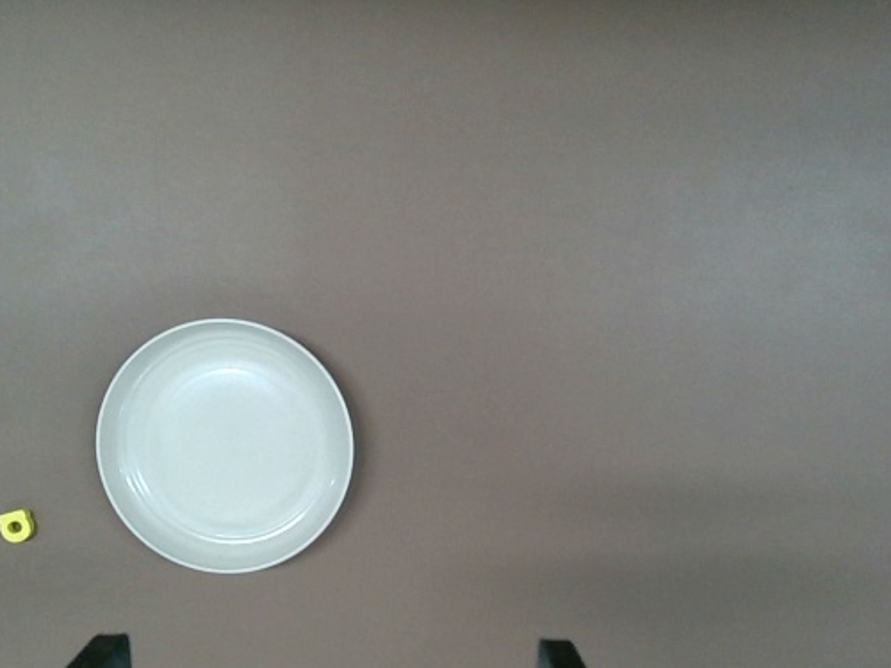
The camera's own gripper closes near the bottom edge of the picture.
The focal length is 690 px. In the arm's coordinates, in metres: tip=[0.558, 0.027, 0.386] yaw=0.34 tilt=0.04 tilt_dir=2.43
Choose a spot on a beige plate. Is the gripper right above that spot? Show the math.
Beige plate: pixel (225, 446)
Where the gripper would land: (377, 438)
Offset right in the picture ≈ -0.121 m
Offset up in the picture ≈ -0.005 m
Picture right, in the arm's axes = (cos(yaw), sin(yaw)) = (cos(0.34), sin(0.34)) = (0.943, 0.333)
Picture up, in the arm's axes = (-sin(yaw), cos(yaw)) = (-0.333, 0.943)
Move = offset right · picture right + offset up · picture up = -0.121 · (0.943, 0.333) + (-0.005) · (-0.333, 0.943) = (-0.112, -0.045) m
New position = tip + move = (0.558, 0.027) + (-0.112, -0.045) = (0.446, -0.018) m
Distance to move = √((-0.112)² + (-0.045)²) = 0.121 m
Lined up (within 0.02 m)? 0.121 ≥ 0.02, so no
